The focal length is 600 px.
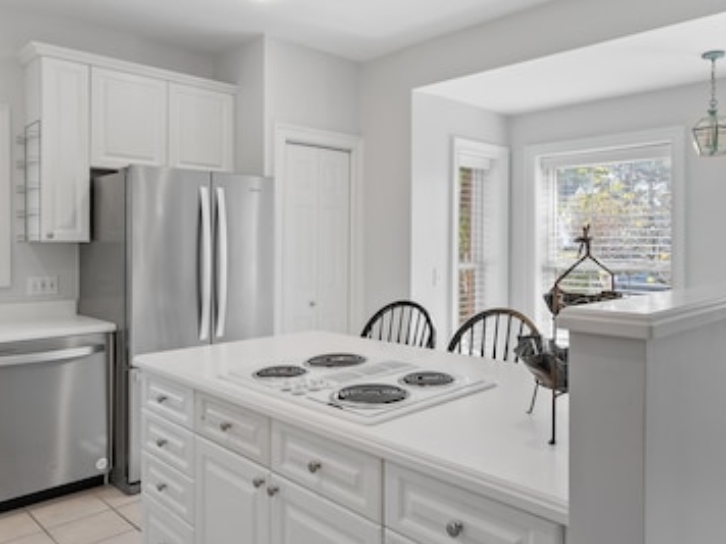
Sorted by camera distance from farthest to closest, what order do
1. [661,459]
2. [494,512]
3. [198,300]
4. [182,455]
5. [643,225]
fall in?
1. [643,225]
2. [198,300]
3. [182,455]
4. [494,512]
5. [661,459]

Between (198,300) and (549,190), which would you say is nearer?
(198,300)

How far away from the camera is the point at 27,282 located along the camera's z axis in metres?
3.78

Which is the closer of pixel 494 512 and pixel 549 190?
pixel 494 512

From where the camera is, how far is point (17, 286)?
3743 mm

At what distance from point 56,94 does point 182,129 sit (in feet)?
2.49

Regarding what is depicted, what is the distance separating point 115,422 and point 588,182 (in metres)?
3.75

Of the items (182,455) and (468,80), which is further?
(468,80)

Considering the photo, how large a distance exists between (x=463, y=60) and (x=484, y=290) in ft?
6.25

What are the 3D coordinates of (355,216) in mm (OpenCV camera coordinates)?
(-40, -422, 4586)

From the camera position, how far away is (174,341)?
3.53m

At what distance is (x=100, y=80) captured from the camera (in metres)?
3.67

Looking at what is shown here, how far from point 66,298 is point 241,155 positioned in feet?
4.76

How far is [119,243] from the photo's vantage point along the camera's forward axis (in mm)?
3426

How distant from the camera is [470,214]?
4889 millimetres

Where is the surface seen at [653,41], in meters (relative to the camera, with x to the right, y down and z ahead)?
(1.57, -1.24, 3.11)

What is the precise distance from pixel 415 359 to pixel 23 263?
2.68 metres

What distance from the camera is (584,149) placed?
4539 mm

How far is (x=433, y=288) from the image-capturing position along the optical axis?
4.43m

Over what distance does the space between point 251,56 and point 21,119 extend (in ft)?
4.79

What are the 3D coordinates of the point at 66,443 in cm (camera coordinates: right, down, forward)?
(-157, 92, 334)

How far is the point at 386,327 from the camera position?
435 centimetres

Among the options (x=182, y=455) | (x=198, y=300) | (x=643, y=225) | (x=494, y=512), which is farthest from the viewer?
(x=643, y=225)
